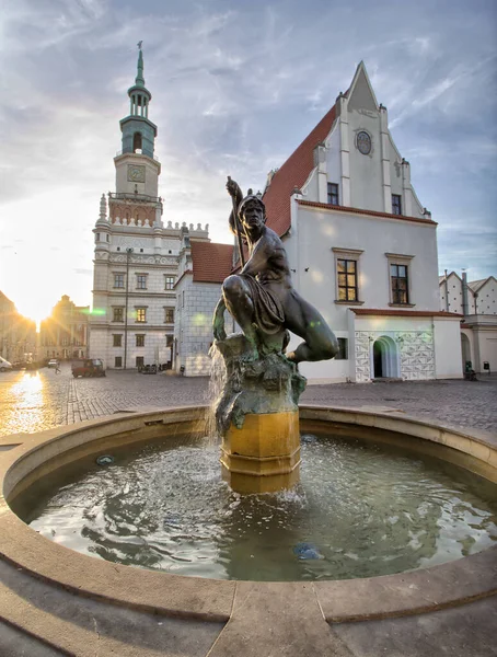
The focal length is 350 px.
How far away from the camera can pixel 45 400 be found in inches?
465

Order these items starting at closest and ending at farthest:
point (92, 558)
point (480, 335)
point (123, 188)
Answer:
point (92, 558)
point (480, 335)
point (123, 188)

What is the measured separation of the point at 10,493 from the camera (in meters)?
2.95

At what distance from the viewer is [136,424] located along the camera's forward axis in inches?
216

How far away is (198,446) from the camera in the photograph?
210 inches

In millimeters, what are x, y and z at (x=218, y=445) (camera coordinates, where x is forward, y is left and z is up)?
(5355, 464, -1796)

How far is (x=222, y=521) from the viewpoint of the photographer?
2863 mm

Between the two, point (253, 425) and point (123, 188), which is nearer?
point (253, 425)

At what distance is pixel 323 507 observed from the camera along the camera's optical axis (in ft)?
10.3

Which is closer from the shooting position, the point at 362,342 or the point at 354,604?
the point at 354,604

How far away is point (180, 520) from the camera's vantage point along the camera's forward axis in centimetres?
289

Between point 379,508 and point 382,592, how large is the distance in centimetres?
178

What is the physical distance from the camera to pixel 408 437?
4.88 m

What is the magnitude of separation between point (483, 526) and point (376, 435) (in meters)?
2.62

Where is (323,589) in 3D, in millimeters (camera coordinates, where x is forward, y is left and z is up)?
(1513, -326, -1136)

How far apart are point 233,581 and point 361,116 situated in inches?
993

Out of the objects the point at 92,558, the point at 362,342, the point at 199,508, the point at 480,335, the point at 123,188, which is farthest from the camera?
the point at 123,188

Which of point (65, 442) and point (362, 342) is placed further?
point (362, 342)

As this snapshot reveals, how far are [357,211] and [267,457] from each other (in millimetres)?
18889

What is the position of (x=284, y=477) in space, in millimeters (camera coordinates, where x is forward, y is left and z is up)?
(3557, -364, -1528)

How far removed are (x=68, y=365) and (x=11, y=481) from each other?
55.2m

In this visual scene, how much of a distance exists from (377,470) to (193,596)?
3.23 meters

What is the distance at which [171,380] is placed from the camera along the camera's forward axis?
854 inches
